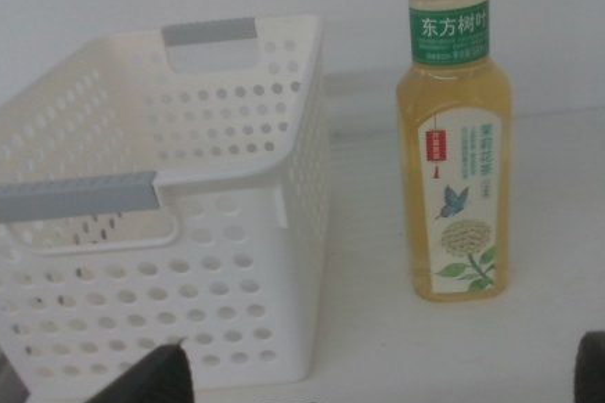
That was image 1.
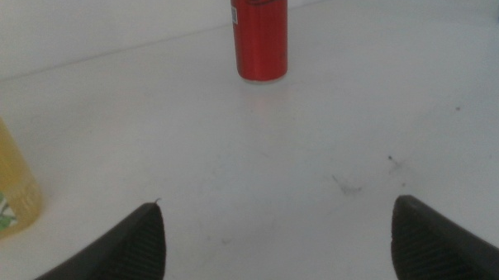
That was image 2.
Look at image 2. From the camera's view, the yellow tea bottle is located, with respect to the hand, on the left.
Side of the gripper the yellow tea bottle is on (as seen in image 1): right
